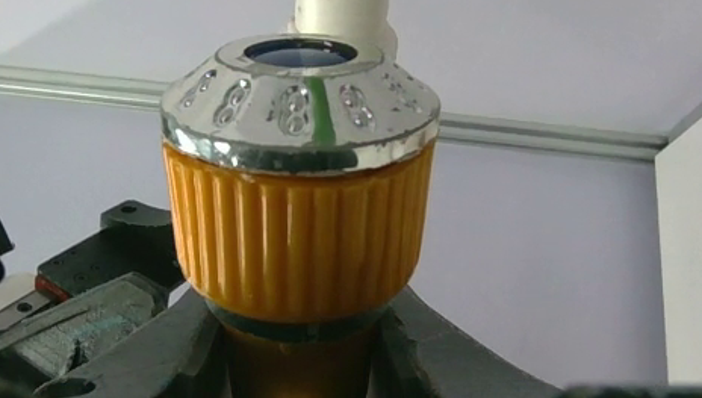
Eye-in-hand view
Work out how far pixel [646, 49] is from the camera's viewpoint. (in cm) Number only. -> 68.3
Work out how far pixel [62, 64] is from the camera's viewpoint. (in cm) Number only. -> 85.8
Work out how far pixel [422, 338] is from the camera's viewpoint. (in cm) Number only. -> 9.4
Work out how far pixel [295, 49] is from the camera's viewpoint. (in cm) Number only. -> 9.7
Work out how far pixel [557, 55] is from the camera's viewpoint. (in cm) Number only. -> 71.1
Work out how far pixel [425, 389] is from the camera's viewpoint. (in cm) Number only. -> 7.4
